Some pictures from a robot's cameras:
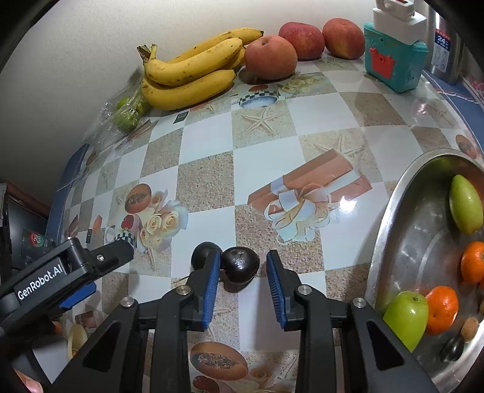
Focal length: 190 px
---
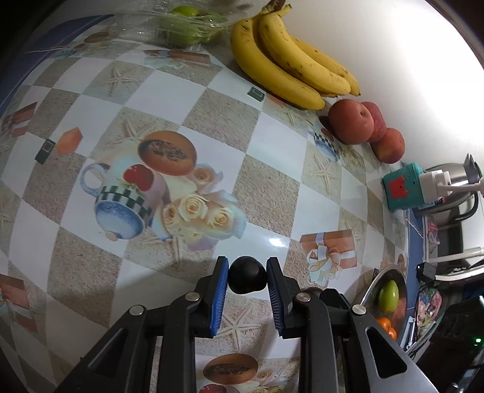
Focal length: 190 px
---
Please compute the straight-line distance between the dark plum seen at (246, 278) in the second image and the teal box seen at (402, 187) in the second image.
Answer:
Roughly 32.8cm.
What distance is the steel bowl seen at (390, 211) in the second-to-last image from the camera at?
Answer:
Roughly 8.7cm.
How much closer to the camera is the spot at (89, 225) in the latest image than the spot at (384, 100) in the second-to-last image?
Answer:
3.9cm.
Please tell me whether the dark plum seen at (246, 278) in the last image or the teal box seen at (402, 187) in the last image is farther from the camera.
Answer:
The teal box.
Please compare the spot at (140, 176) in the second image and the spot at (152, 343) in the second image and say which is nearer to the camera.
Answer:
The spot at (152, 343) in the second image.
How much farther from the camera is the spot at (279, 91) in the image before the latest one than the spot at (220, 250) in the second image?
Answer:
5.0cm.
